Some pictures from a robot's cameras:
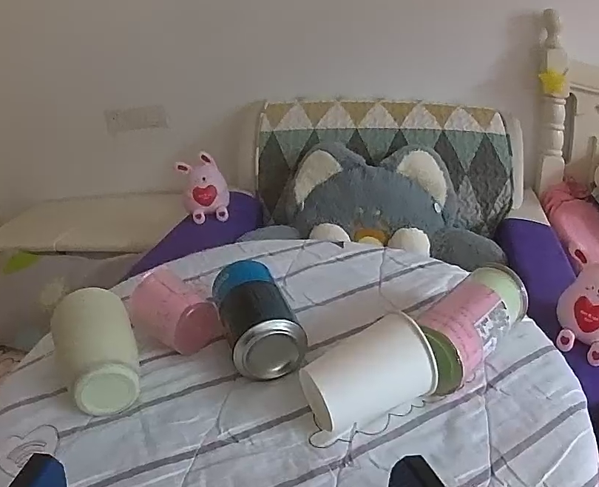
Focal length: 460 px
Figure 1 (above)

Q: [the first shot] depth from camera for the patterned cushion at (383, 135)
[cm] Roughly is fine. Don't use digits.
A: one hundred twelve centimetres
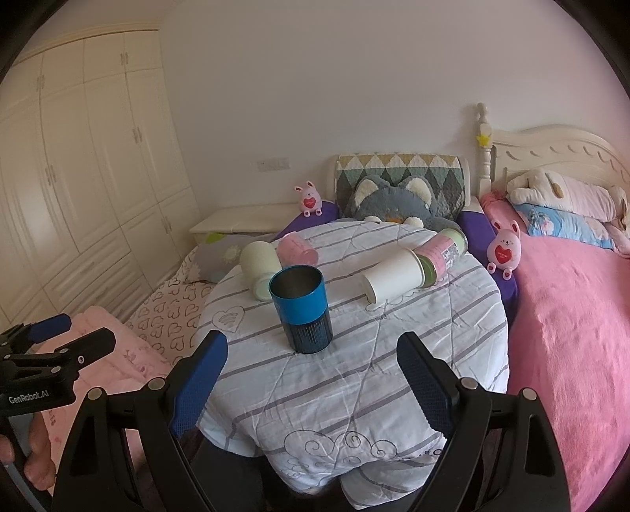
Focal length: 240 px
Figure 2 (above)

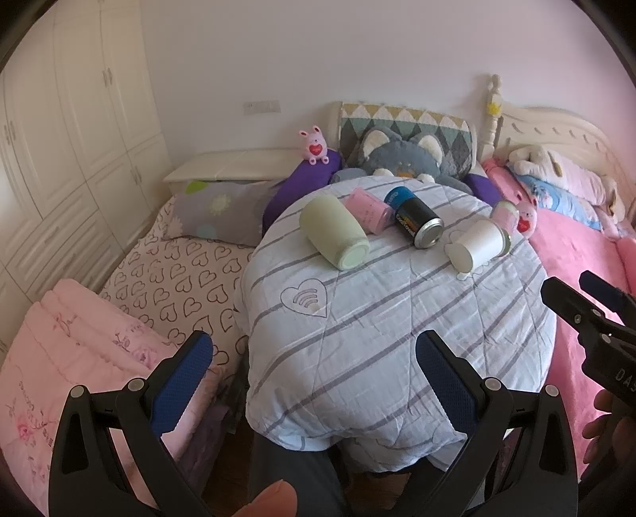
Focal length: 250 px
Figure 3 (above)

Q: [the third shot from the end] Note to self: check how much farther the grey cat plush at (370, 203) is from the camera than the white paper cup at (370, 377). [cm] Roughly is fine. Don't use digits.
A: seventy centimetres
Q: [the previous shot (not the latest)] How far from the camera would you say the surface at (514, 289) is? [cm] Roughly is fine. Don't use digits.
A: fifty-one centimetres
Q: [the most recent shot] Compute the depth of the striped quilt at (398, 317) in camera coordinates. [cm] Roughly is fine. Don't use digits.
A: thirty centimetres
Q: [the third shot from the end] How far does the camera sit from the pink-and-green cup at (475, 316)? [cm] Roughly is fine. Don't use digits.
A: thirty-five centimetres
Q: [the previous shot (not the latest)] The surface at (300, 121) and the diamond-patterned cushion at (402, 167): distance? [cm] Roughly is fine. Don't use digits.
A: sixty-eight centimetres
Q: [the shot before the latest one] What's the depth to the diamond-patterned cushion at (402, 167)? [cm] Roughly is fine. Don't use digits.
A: one hundred five centimetres
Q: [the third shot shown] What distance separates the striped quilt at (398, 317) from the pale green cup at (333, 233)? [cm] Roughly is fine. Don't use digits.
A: fourteen centimetres
